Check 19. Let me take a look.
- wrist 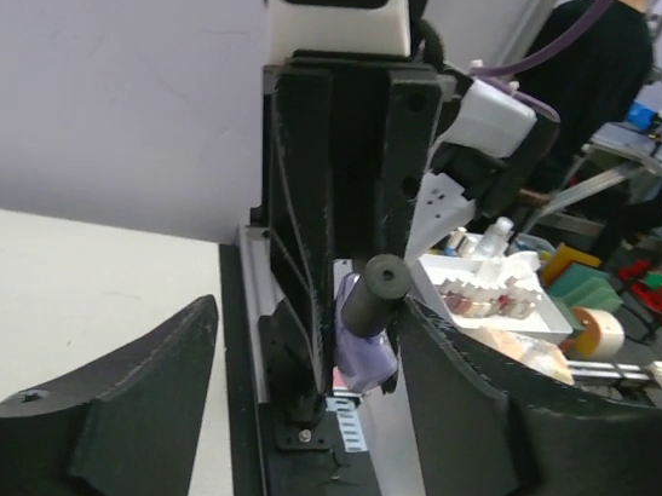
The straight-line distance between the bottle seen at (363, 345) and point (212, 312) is 5.4 cm.
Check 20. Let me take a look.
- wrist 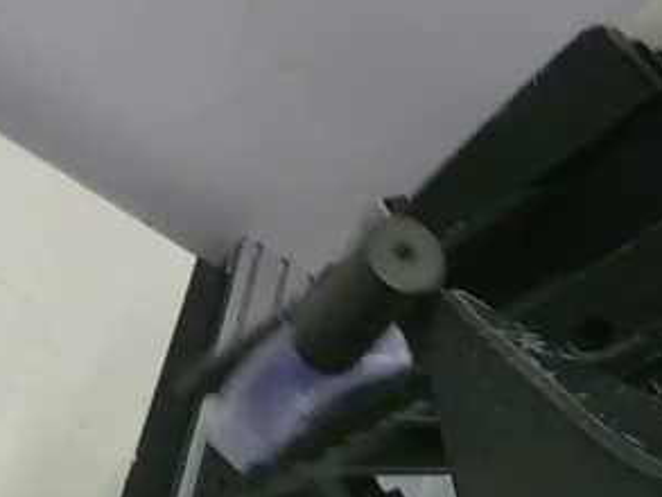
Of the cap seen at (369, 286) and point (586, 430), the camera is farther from the cap seen at (369, 286).
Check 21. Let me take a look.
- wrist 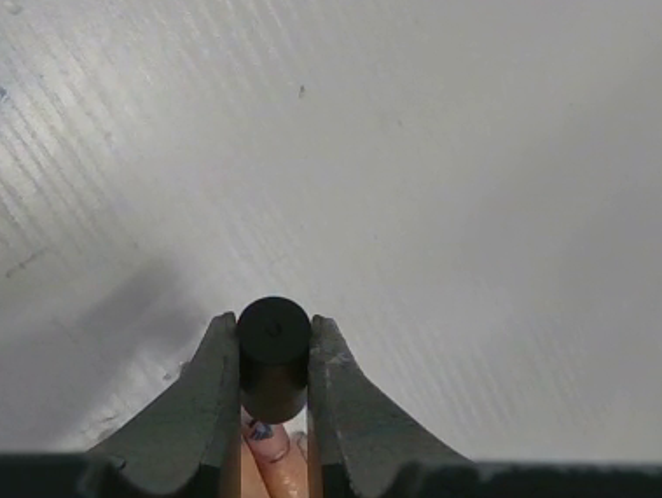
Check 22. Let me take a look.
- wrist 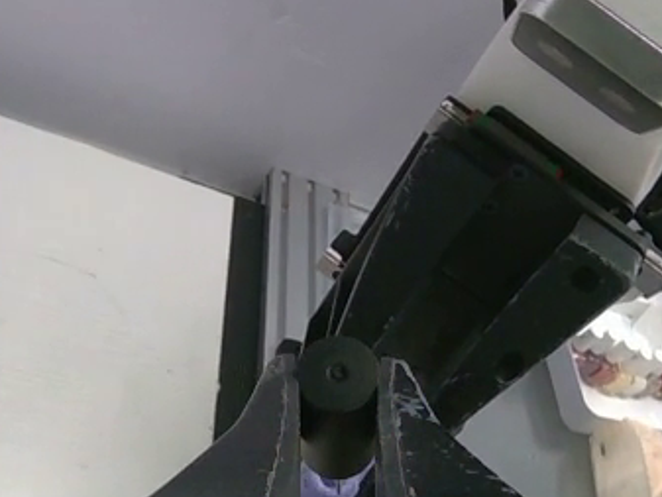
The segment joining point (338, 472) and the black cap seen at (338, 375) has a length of 2.6 cm.
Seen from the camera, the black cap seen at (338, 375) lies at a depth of 13.2 cm.
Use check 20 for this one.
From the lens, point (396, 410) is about 19.3 cm away.
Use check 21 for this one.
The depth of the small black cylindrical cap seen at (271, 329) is 13.3 cm.
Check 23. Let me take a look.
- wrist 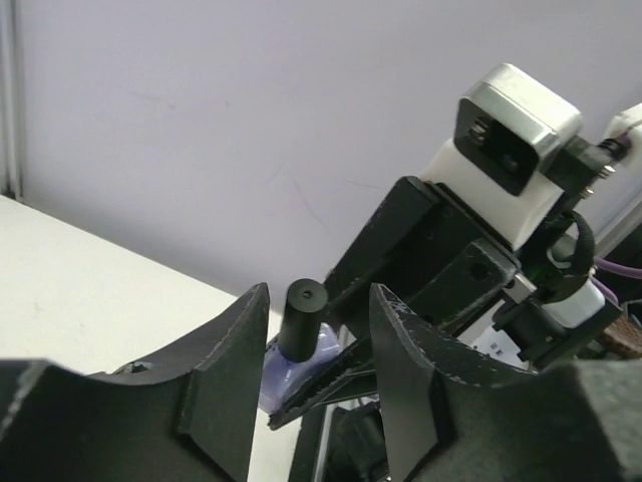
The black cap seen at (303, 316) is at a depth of 13.5 cm.
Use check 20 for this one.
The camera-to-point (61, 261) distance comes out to 65.4 cm.
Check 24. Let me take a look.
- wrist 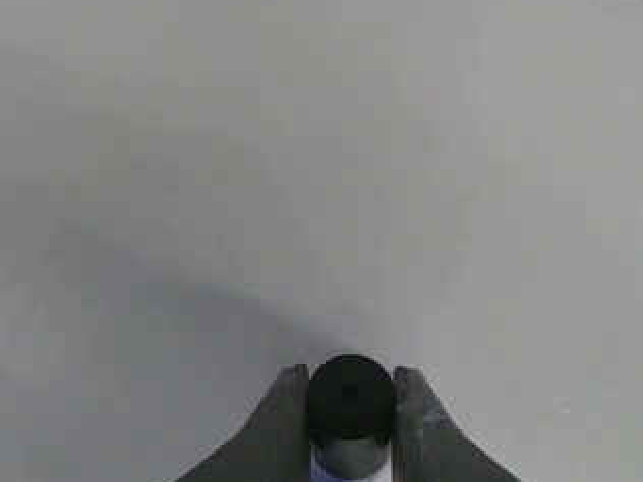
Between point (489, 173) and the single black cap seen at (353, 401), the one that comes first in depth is the single black cap seen at (353, 401).
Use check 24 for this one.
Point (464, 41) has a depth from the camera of 21.2 cm.
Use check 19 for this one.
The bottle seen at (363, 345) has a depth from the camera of 16.6 cm.
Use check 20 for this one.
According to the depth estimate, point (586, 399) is 10.2 cm from the camera.
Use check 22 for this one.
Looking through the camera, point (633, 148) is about 20.6 cm away.
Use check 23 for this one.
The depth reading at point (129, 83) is 65.3 cm.
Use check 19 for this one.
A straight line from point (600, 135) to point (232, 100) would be 263.9 cm long.
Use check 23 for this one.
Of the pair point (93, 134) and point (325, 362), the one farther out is point (93, 134).
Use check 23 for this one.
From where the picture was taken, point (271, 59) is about 59.9 cm away.
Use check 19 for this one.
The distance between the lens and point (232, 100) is 67.2 cm.
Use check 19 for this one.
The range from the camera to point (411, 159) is 19.6 cm.
